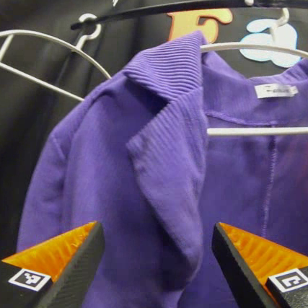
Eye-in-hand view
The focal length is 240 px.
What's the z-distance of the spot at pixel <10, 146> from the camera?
Roughly 62.8 centimeters from the viewpoint.
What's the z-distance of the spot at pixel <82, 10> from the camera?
Roughly 71.0 centimeters from the viewpoint.
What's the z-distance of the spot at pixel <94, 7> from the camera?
Roughly 76.5 centimeters from the viewpoint.
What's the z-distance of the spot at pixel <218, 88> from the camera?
Roughly 21.6 centimeters from the viewpoint.
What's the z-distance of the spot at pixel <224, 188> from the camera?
Roughly 22.5 centimeters from the viewpoint.
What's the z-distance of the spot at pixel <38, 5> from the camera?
Roughly 52.7 centimeters from the viewpoint.
